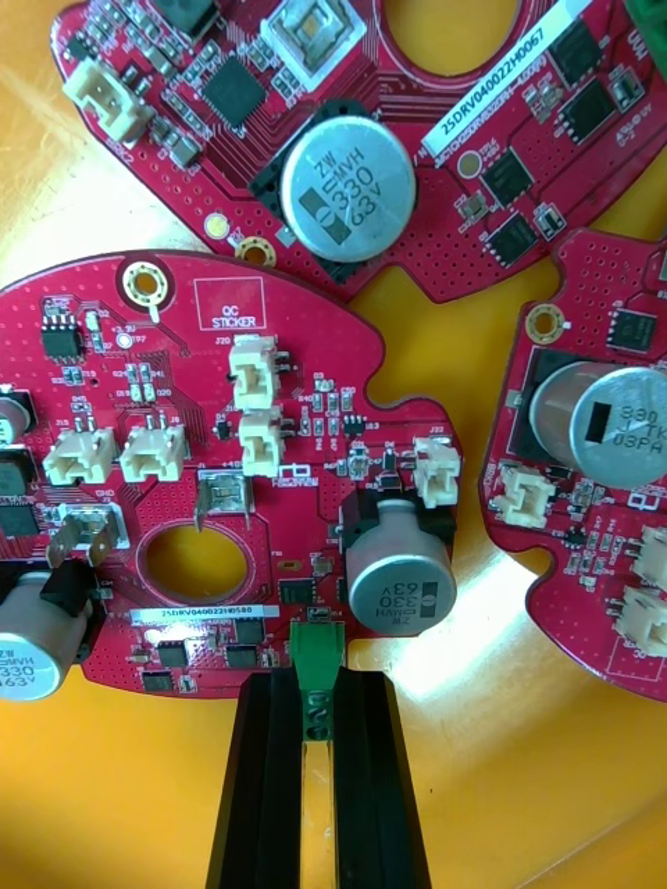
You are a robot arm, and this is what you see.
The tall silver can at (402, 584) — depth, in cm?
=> 7.8
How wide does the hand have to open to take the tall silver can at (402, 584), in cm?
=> 1.5
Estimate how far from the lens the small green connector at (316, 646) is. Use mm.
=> 95
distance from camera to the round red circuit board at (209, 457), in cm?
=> 8.7
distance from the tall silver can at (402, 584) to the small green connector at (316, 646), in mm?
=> 26
